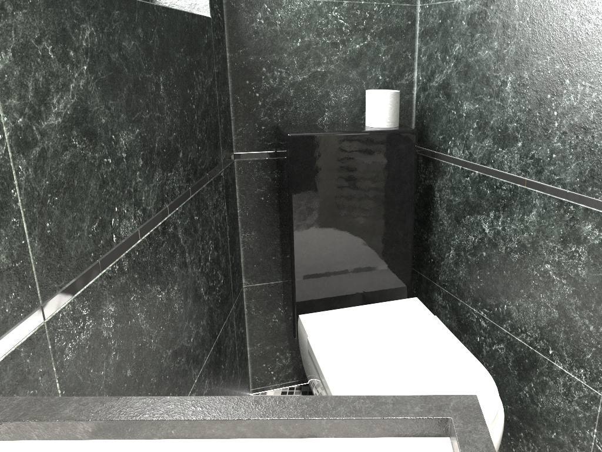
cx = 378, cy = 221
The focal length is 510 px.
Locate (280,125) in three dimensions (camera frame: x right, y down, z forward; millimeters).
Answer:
(-367, -366, 1940)

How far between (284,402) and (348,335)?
1.14 metres

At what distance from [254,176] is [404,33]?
0.81m

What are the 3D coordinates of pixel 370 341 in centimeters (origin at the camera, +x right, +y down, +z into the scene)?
(-2, 39, 170)

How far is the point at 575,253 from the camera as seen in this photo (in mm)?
1490

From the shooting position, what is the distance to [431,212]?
6.98ft

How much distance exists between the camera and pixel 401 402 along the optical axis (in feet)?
2.00

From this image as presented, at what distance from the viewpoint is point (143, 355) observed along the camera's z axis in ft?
3.71

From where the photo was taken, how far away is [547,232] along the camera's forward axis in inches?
62.0

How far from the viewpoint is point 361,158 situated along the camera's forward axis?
1.86 metres

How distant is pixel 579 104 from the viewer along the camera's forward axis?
1.41 m

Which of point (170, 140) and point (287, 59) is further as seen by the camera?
point (287, 59)

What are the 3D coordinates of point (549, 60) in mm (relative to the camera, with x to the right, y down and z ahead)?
(495, -465, 1478)

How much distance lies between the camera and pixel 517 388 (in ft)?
5.89

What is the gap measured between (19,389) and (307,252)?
1215mm

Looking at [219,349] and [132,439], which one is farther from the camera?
[219,349]

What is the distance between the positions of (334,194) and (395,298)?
1.71 feet

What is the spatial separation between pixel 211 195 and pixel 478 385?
1008 mm

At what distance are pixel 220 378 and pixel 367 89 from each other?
1206mm

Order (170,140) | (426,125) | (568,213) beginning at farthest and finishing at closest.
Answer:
1. (426,125)
2. (568,213)
3. (170,140)

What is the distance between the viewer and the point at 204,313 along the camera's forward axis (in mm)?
1578

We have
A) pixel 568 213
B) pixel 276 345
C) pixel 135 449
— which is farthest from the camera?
pixel 276 345
